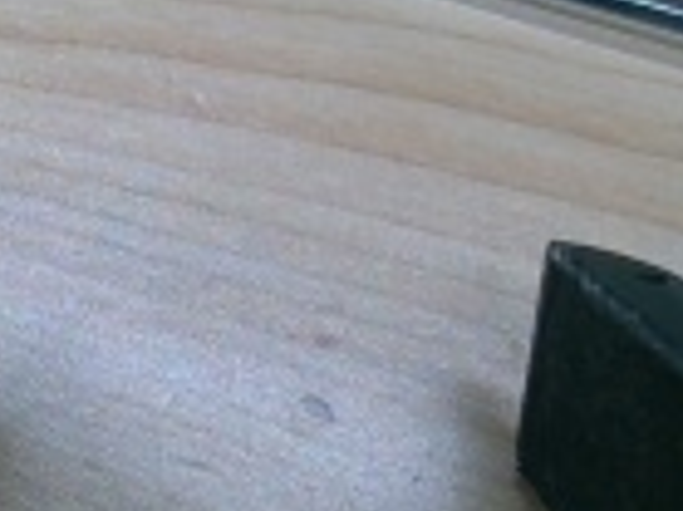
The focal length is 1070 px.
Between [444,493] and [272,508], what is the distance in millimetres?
17

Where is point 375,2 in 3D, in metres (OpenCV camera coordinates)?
(0.004, -0.032, 0.138)

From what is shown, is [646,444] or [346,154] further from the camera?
[346,154]

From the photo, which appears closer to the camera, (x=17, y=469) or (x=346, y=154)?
(x=17, y=469)

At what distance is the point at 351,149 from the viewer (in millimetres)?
126

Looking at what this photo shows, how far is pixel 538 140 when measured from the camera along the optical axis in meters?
0.13

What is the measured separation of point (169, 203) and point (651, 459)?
0.06 meters

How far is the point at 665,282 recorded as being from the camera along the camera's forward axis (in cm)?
9.1

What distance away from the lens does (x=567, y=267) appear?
0.301 feet

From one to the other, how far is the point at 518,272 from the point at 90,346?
0.154 feet

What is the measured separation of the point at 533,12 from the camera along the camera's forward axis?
0.14 m

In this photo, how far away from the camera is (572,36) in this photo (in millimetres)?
139

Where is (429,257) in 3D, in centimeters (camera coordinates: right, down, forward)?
(0.9, 0.0, 12.0)

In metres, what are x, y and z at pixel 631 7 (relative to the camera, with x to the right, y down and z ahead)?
(0.035, -0.031, 0.142)

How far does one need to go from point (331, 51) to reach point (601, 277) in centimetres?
5.5

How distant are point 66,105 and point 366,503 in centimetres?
5.8

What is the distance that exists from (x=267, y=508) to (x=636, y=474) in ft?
0.12

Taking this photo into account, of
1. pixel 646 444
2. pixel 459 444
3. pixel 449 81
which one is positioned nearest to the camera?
pixel 646 444

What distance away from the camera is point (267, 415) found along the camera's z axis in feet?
0.35

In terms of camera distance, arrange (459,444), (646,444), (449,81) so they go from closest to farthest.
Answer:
(646,444) < (459,444) < (449,81)

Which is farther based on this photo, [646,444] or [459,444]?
[459,444]

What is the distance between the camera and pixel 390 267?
0.390ft

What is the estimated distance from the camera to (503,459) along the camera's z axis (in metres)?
0.11
